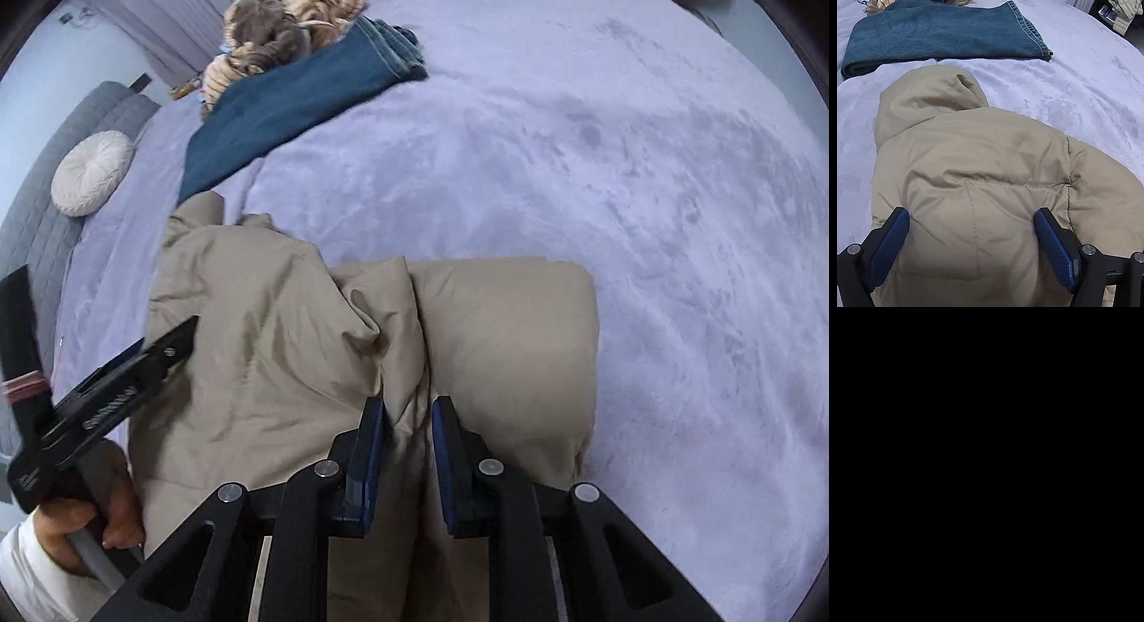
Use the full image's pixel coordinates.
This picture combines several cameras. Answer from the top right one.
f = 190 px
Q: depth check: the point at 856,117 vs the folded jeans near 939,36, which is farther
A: the folded jeans near 939,36
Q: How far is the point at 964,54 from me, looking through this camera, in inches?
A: 12.2 in
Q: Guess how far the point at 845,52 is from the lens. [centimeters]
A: 25.3 cm
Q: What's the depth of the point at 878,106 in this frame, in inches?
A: 8.6 in
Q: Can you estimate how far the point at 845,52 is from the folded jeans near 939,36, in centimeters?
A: 18.9 cm
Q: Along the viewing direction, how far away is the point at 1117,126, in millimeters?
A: 292 mm
